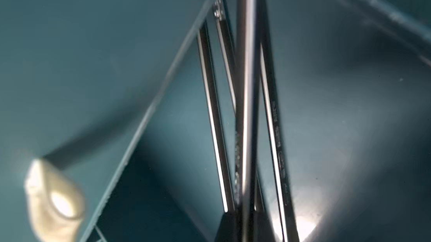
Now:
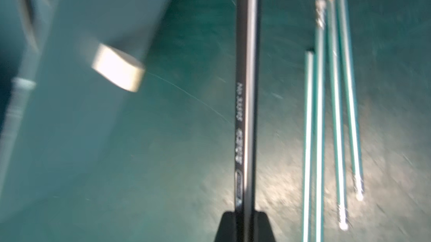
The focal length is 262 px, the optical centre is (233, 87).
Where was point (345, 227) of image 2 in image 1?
out of view
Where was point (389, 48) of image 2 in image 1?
out of view
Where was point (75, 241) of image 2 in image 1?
out of view
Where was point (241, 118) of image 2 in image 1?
moved
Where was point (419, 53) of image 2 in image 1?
out of view
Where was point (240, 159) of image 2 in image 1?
moved
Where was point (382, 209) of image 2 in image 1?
out of view
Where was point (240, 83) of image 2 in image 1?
moved
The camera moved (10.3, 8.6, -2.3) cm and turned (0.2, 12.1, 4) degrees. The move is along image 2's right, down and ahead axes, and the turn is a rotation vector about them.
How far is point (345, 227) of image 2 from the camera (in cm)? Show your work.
In image 1: out of view, so can't triangulate
Depth by eye: about 20.9 cm
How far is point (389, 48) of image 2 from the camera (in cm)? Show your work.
In image 1: out of view, so can't triangulate
Depth by eye: about 18.8 cm
